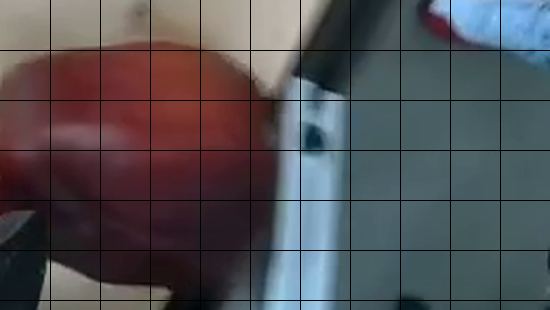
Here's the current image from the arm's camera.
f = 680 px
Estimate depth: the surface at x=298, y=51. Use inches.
About 8.8 inches
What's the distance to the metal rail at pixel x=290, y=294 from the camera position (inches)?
About 7.4 inches
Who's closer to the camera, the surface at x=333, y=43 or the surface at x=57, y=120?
The surface at x=57, y=120
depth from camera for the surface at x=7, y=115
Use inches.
About 6.5 inches
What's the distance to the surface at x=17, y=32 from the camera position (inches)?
About 7.5 inches
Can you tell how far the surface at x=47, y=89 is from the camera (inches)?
About 6.4 inches
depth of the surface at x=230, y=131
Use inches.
About 6.4 inches
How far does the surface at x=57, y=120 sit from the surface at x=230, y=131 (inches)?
About 1.6 inches
